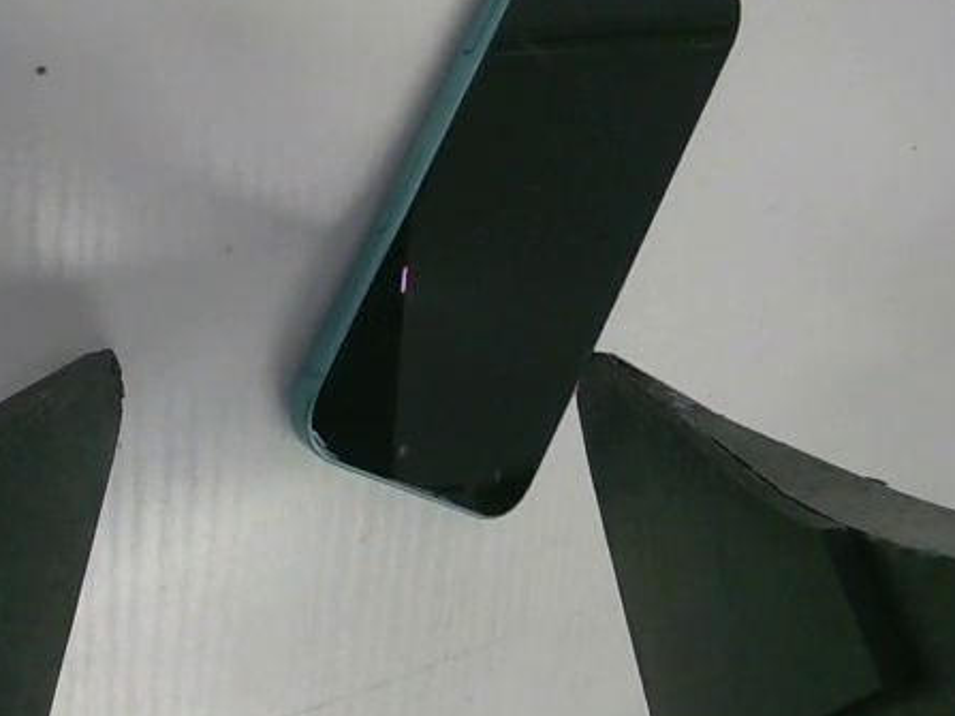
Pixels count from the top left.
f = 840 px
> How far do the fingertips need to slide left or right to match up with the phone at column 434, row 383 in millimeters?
right: 18 mm
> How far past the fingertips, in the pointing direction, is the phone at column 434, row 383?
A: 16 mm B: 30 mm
A
